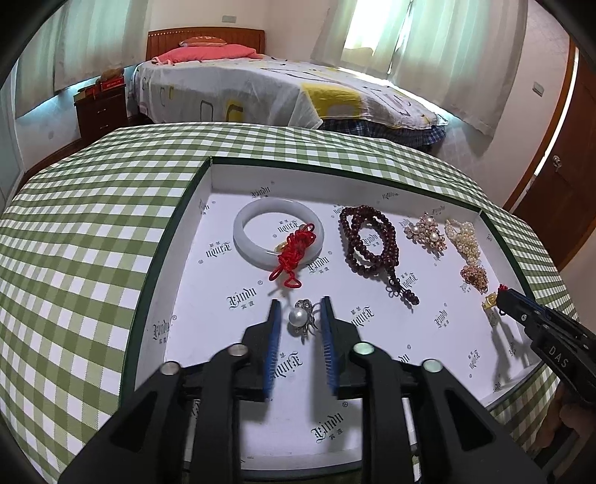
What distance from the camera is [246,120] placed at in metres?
0.53

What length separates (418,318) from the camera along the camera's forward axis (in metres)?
0.15

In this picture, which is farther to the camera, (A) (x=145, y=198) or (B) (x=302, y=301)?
(A) (x=145, y=198)

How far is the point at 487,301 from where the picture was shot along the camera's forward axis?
0.17m

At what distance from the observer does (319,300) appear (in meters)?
0.14

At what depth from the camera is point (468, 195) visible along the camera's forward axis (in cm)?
32.5

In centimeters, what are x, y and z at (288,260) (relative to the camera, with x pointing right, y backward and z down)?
(-0.8, -13.5, 0.6)

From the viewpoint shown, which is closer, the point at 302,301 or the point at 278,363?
the point at 278,363

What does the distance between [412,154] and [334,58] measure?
172.8cm

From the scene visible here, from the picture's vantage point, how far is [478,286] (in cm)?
17.9

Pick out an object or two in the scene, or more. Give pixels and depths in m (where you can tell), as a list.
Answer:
- red knotted cord (294,255)
- milky white bangle (278,238)
- pearl ring (303,318)
- desk (93,209)
- bunched pearl strand (464,240)
- shallow white tray (179,261): 0.132 m

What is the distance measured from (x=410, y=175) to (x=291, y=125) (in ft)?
0.90

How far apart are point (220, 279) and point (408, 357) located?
13.3 centimetres

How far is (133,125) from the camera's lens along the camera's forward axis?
4.570ft

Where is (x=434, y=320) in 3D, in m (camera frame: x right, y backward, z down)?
(0.102, -0.149, 0.055)

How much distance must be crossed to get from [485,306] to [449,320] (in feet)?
0.21

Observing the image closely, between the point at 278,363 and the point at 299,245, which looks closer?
the point at 278,363

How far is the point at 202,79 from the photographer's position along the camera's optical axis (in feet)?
1.89
